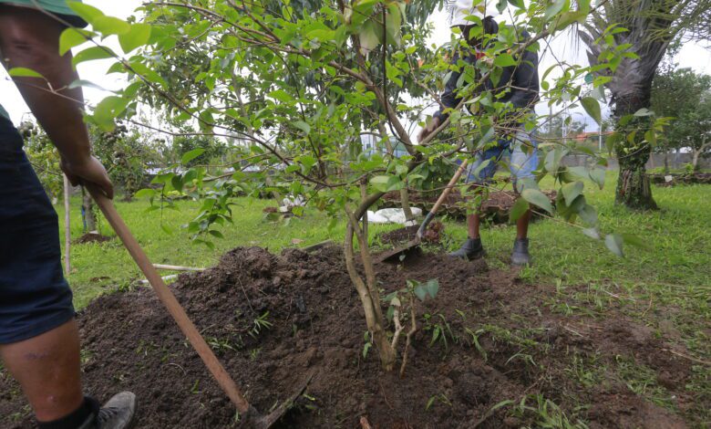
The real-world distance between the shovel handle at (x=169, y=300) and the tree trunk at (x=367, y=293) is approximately 0.7 m.
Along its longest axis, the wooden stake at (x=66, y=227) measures 0.7 m.
